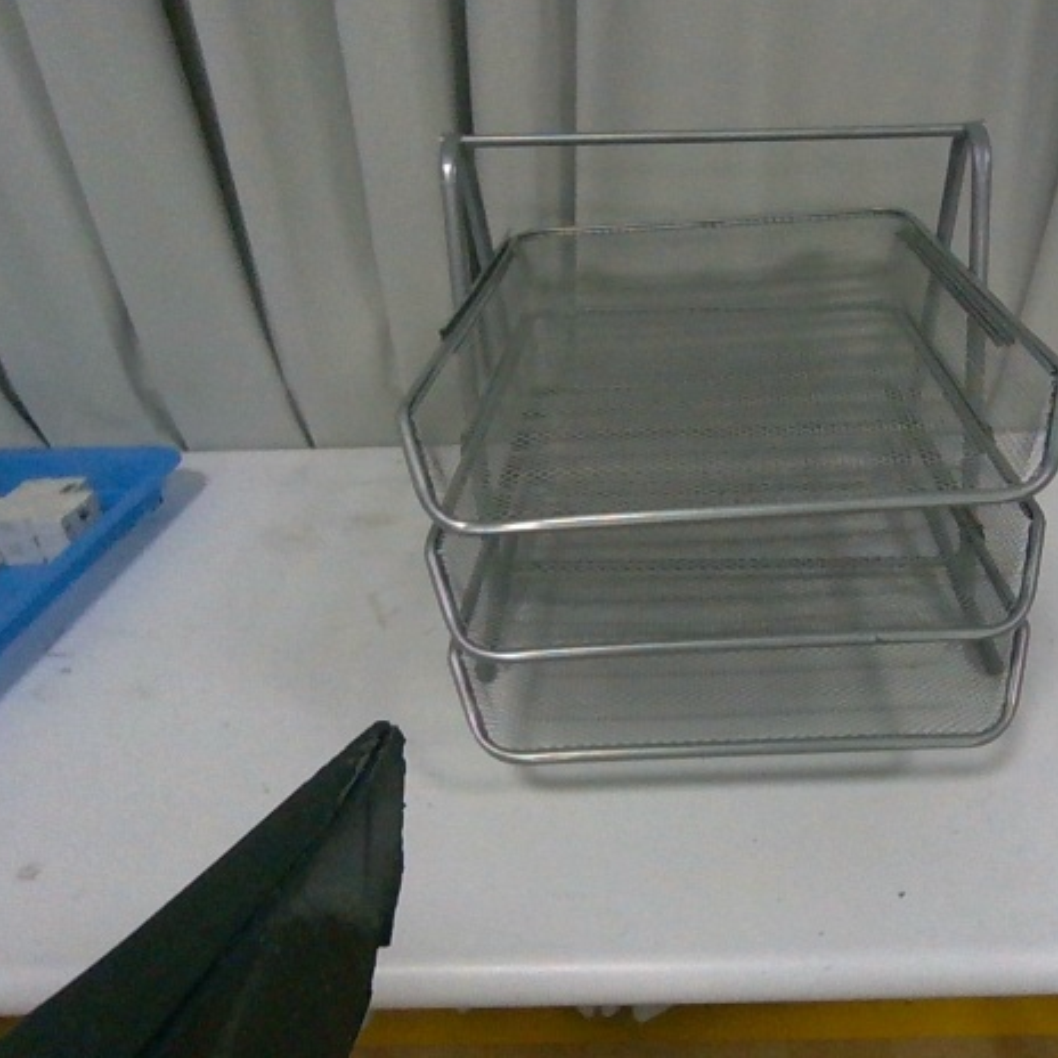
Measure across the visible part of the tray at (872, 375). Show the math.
Physical size ≈ 25.6 cm
Edges: (413, 388), (1048, 349)
Apparent size = √((1048 - 413)² + (388 - 349)²) = 636 px
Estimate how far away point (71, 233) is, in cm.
62.7
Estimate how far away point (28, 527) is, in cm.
59.9
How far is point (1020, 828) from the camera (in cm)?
41.3
